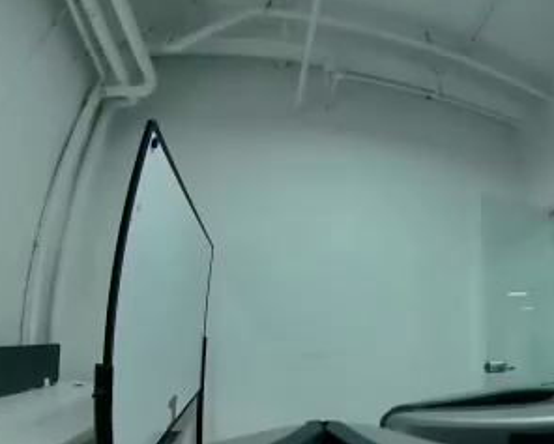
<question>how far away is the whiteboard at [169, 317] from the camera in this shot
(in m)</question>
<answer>0.918 m.</answer>
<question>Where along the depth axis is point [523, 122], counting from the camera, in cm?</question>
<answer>214.7 cm.</answer>
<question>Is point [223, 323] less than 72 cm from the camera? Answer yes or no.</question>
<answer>No.</answer>
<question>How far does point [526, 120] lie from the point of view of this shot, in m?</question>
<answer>2.111 m.</answer>
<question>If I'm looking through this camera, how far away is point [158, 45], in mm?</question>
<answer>1835 mm.</answer>
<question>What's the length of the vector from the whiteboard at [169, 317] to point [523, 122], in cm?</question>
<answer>326.7 cm.</answer>
